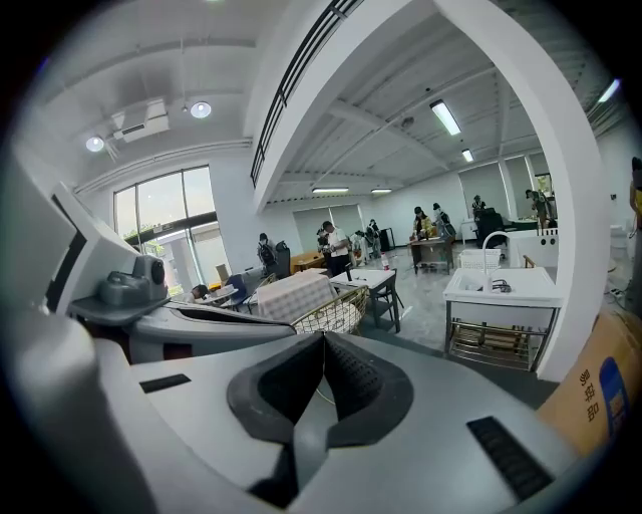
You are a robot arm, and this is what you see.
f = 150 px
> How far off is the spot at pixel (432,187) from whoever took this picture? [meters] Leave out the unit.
4.59
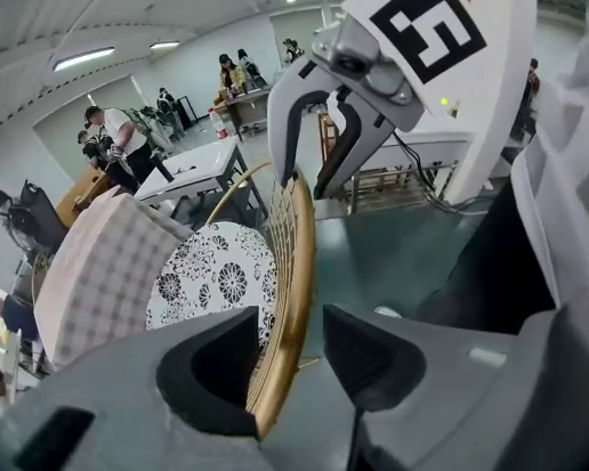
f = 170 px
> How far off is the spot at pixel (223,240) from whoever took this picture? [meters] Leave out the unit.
0.47
